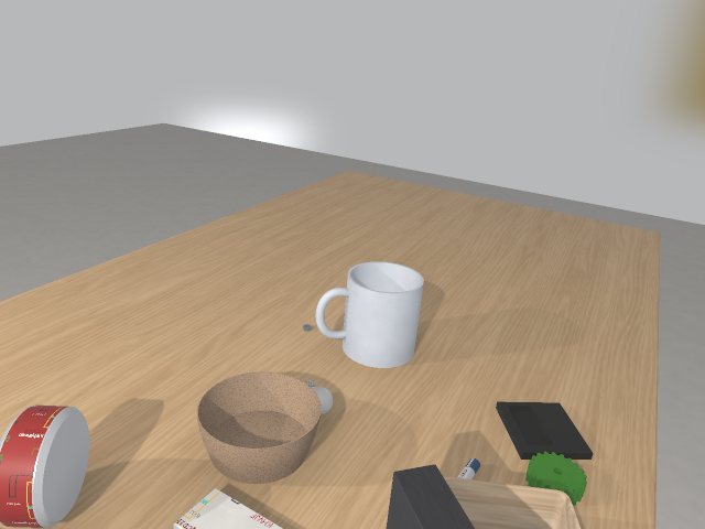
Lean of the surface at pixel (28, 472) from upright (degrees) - 37 deg
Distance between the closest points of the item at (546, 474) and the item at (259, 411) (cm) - 18.9 centimetres
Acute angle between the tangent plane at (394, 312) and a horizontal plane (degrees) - 90 deg
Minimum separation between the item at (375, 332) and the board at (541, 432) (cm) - 11.6 centimetres
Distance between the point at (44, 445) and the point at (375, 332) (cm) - 34.4 centimetres
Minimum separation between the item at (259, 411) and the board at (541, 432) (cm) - 19.2 centimetres
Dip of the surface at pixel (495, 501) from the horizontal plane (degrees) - 90 deg
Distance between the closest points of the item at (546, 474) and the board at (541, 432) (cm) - 0.7 centimetres
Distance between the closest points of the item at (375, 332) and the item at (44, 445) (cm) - 26.6 centimetres
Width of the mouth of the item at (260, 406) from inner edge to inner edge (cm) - 10.6 centimetres
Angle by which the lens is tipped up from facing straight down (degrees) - 67 deg
